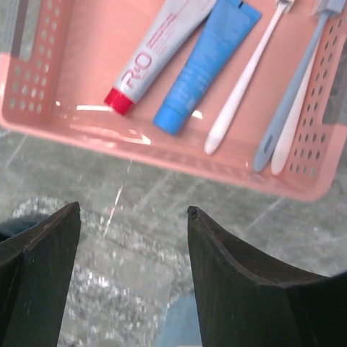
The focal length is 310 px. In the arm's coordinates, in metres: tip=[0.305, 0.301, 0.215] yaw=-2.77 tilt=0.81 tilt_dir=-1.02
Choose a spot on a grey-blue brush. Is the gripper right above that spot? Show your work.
Grey-blue brush: pixel (294, 79)
Where the gripper would land: (173, 175)
Gap right in the image ≈ 0.119 m
Gap up in the image ≈ 0.096 m
Image right, in the arm's axes = (cos(yaw), sin(yaw)) = (cos(-2.77), sin(-2.77)) = (-0.932, -0.363)
Image up, in the arm's axes = (-sin(yaw), cos(yaw)) = (0.363, -0.932)
Move = gap right * image right + gap up * image up = 0.119 * (-0.932, -0.363) + 0.096 * (0.363, -0.932) = (-0.076, -0.133) m
New position = tip + move = (0.305, 0.301) + (-0.076, -0.133) = (0.229, 0.168) m
Distance to move = sqrt((-0.076)^2 + (-0.133)^2) = 0.153 m
Lined up (within 0.02 m)? 0.153 >= 0.02, so no
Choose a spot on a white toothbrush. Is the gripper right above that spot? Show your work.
White toothbrush: pixel (247, 79)
Where the gripper would land: (173, 175)
Gap right in the image ≈ 0.077 m
Gap up in the image ≈ 0.100 m
Image right, in the arm's axes = (cos(yaw), sin(yaw)) = (cos(-2.77), sin(-2.77)) = (-0.932, -0.363)
Image up, in the arm's axes = (-sin(yaw), cos(yaw)) = (0.363, -0.932)
Move = gap right * image right + gap up * image up = 0.077 * (-0.932, -0.363) + 0.100 * (0.363, -0.932) = (-0.035, -0.121) m
New position = tip + move = (0.305, 0.301) + (-0.035, -0.121) = (0.270, 0.180) m
Distance to move = sqrt((-0.035)^2 + (-0.121)^2) = 0.126 m
Lined up (within 0.02 m)? 0.126 >= 0.02, so no
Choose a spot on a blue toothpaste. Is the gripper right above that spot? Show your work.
Blue toothpaste: pixel (207, 61)
Where the gripper would land: (173, 175)
Gap right in the image ≈ 0.036 m
Gap up in the image ≈ 0.116 m
Image right, in the arm's axes = (cos(yaw), sin(yaw)) = (cos(-2.77), sin(-2.77)) = (-0.932, -0.363)
Image up, in the arm's axes = (-sin(yaw), cos(yaw)) = (0.363, -0.932)
Move = gap right * image right + gap up * image up = 0.036 * (-0.932, -0.363) + 0.116 * (0.363, -0.932) = (0.009, -0.121) m
New position = tip + move = (0.305, 0.301) + (0.009, -0.121) = (0.314, 0.180) m
Distance to move = sqrt(0.009^2 + (-0.121)^2) = 0.121 m
Lined up (within 0.02 m)? 0.121 >= 0.02, so no
